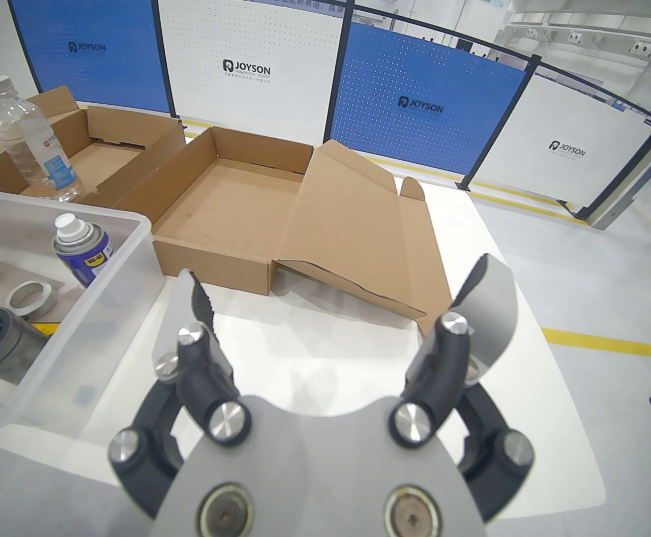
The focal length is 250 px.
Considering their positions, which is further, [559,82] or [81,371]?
[559,82]

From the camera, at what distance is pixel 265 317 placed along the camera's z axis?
0.975ft

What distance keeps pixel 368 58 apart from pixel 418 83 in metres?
0.435

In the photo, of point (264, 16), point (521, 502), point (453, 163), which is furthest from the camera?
point (453, 163)

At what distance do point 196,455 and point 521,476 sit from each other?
0.257ft

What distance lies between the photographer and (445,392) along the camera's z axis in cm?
6.6

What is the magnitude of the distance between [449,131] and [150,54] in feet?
8.503

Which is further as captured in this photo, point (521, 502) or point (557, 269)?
point (557, 269)

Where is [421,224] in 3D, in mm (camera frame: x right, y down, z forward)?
(188, -64, 469)

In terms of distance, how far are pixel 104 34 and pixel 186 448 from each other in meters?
3.052

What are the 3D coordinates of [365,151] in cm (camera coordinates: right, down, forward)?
(39.3, -100.0, 227.7)

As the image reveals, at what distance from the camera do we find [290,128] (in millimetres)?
2213

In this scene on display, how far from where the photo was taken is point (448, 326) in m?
0.079

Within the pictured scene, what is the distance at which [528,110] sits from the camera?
1821 millimetres

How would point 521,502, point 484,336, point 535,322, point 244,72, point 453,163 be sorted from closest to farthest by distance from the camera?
point 484,336, point 521,502, point 535,322, point 244,72, point 453,163

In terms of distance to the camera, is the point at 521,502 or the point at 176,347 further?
the point at 521,502

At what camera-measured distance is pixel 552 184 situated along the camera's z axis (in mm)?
2200

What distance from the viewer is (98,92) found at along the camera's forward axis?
211.0 centimetres

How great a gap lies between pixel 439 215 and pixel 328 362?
39.2 cm

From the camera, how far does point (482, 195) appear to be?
2250 mm

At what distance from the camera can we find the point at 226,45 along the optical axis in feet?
5.887

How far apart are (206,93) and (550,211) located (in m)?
3.392

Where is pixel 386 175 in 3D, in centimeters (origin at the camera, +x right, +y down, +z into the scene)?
(13.3, -17.6, 51.9)
